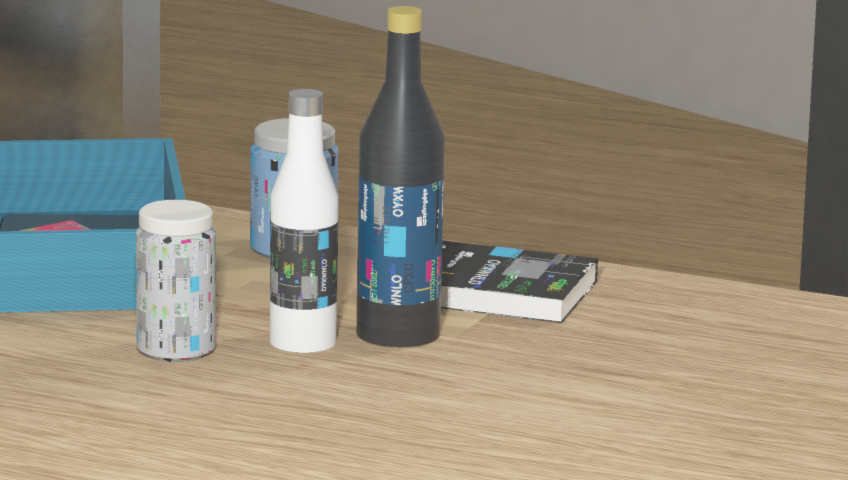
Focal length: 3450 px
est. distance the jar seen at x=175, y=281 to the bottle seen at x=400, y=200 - 0.21 m.
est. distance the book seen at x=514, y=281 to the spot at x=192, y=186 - 3.29 m.
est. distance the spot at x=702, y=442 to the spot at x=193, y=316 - 0.47 m.
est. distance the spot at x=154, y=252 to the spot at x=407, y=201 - 0.23 m.
